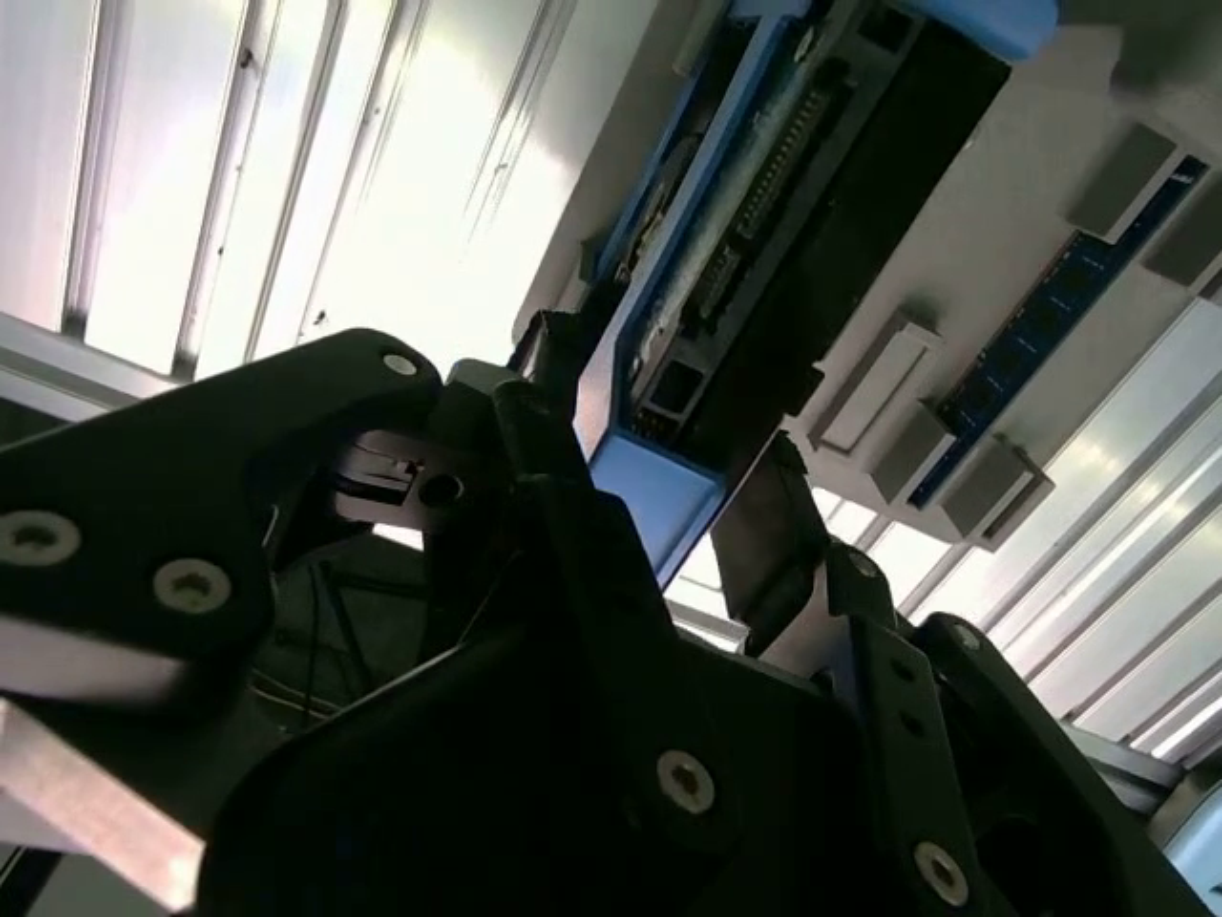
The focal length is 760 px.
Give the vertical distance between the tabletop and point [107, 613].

It's 21.9cm up.

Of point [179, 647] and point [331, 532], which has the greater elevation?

It's point [179, 647].

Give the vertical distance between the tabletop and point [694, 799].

Its height is 22.3cm.

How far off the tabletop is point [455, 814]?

It's 22.3cm up.

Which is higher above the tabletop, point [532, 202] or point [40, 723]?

It's point [40, 723].

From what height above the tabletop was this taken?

It's 26.3cm up.

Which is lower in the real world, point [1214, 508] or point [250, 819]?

Point [1214, 508] is lower.

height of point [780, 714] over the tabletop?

Its height is 20.3cm.

